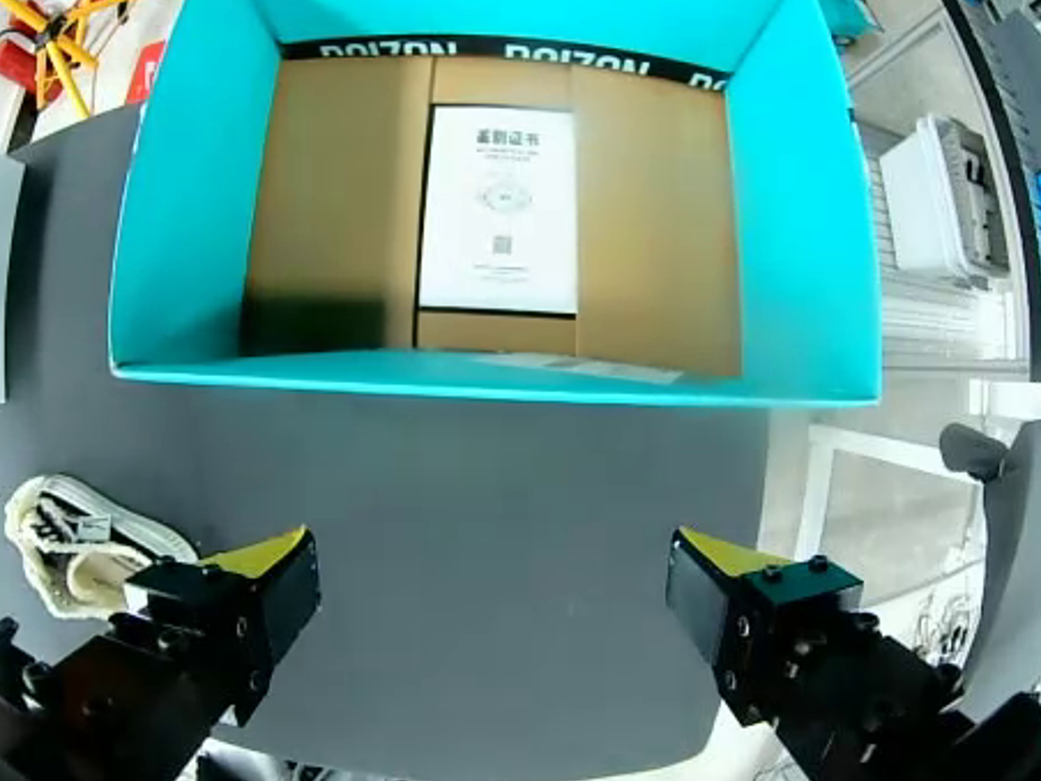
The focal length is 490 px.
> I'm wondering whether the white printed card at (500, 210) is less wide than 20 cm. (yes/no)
Yes
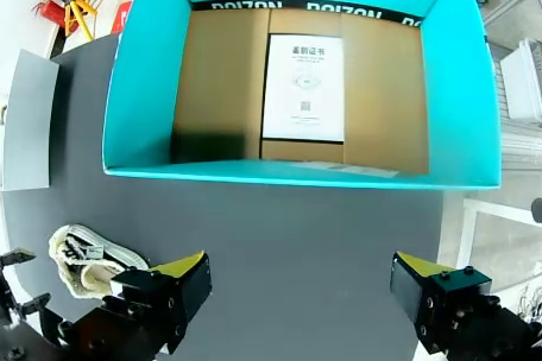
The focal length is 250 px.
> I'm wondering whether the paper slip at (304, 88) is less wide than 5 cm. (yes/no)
No
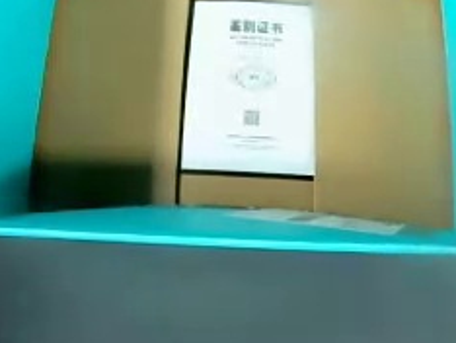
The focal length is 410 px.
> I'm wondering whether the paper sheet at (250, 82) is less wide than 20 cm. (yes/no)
Yes
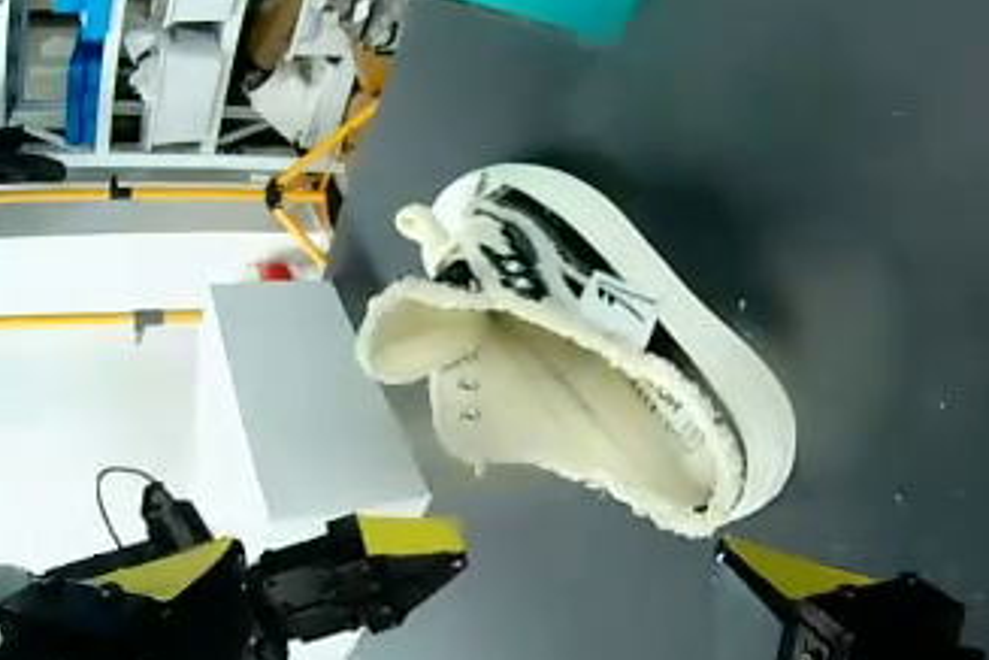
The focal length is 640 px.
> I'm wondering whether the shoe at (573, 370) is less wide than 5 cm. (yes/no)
No
